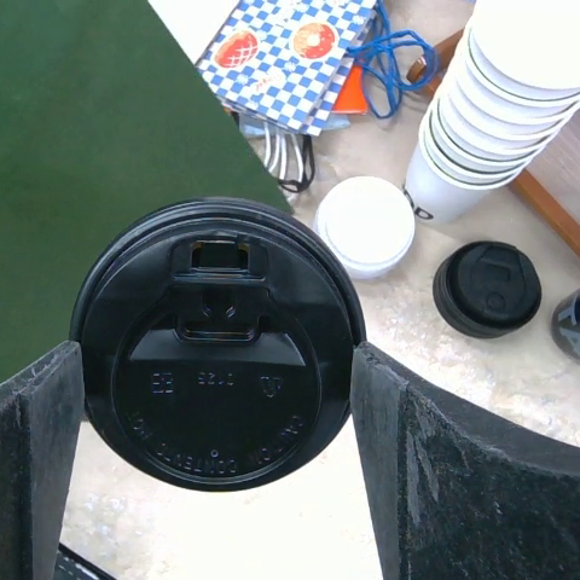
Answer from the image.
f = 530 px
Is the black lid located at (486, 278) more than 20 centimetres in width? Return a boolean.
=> false
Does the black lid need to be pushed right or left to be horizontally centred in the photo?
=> left
